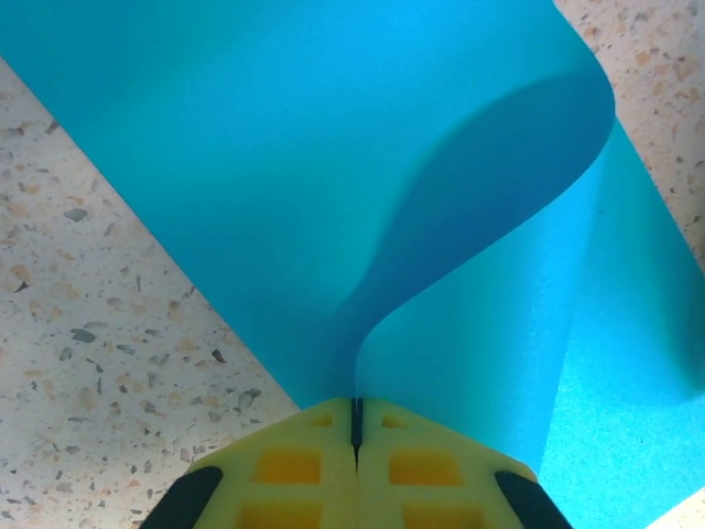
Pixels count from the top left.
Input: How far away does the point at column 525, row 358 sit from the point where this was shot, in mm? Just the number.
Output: 99
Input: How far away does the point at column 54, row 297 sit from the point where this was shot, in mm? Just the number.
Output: 92
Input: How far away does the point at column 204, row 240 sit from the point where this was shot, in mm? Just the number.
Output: 91
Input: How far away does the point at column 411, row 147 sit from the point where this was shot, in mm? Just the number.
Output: 92
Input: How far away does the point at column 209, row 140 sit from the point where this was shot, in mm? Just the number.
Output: 88
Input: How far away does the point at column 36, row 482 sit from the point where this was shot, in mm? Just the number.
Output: 99
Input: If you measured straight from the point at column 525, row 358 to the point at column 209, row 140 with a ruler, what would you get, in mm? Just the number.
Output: 85
